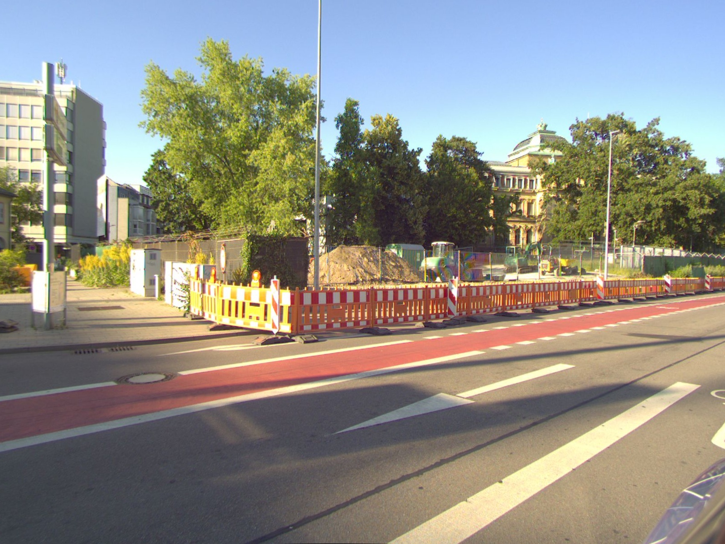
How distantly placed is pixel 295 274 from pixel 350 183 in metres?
32.4

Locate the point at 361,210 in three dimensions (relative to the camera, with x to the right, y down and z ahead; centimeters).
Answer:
(-14, -610, 4626)

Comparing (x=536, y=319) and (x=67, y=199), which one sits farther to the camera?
(x=67, y=199)

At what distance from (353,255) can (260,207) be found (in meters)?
19.4

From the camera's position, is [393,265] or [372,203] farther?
[372,203]

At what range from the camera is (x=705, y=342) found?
9.69 meters

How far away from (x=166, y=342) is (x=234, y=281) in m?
4.00

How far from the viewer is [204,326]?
34.8 feet

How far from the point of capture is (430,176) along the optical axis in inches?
2209

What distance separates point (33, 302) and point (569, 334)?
12.4 metres

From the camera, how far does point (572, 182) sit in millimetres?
76017

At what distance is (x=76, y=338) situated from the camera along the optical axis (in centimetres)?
866

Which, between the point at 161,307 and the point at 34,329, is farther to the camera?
the point at 161,307

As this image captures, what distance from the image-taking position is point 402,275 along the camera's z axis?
2601 centimetres

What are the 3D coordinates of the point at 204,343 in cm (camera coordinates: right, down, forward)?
(-327, 141, 913)

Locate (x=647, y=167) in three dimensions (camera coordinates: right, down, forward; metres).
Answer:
(39.85, -14.09, 65.47)

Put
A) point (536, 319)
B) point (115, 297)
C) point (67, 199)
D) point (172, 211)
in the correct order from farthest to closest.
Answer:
point (67, 199) → point (172, 211) → point (115, 297) → point (536, 319)

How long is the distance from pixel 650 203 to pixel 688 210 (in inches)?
314

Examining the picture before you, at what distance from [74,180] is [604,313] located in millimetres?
78234

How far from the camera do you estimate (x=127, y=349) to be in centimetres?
829

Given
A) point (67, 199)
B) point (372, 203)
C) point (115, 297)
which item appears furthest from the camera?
point (67, 199)

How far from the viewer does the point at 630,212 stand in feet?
205

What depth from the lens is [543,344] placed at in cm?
922
